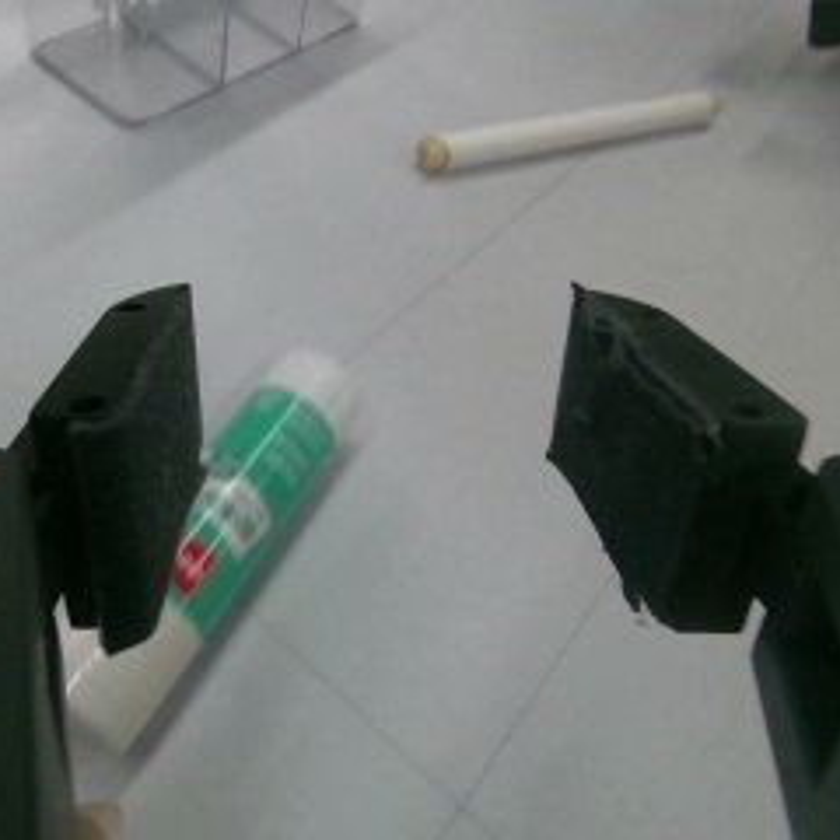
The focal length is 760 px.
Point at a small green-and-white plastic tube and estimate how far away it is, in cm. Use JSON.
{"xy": [271, 456], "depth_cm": 16.9}
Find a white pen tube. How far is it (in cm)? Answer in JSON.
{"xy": [505, 141], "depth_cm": 27.6}
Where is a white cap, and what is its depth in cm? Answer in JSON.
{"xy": [306, 372], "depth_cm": 18.2}
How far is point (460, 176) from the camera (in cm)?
27.4
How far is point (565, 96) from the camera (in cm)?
31.7
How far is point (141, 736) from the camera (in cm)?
15.4
